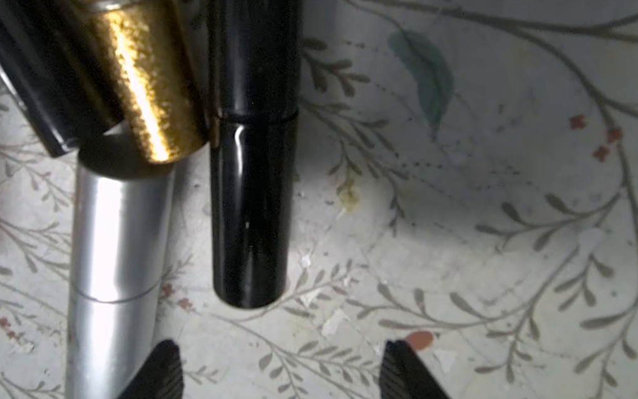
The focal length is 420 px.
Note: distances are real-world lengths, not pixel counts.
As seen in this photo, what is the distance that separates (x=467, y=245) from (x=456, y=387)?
4.9 cm

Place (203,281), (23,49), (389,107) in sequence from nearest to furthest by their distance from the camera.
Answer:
(23,49) < (389,107) < (203,281)

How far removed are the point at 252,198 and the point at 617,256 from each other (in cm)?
10.2

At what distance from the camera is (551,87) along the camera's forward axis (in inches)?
4.08

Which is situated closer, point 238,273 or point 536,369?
point 238,273

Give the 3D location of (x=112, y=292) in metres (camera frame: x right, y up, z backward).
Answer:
(-0.051, -0.020, -0.104)

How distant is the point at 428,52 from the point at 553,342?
3.65 inches

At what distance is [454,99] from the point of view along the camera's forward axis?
105 mm

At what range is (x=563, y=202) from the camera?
11.8cm

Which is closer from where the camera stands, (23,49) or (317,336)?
(23,49)

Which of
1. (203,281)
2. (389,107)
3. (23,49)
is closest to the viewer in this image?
(23,49)

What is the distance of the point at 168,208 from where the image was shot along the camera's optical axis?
10.2 cm

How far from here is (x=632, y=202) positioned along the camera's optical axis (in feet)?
0.388

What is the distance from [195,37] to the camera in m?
0.097

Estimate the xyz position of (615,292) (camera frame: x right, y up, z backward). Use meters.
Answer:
(0.083, -0.023, -0.131)

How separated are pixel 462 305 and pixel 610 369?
5.1 centimetres

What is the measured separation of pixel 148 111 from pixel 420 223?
0.249 feet

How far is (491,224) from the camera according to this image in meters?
0.121

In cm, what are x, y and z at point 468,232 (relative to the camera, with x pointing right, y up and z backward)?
(4.0, -0.7, -12.2)

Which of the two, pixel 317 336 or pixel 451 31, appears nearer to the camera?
pixel 451 31

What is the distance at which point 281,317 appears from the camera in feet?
0.445

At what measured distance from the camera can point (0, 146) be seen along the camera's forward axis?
0.358ft

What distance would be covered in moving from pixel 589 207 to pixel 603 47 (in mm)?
40
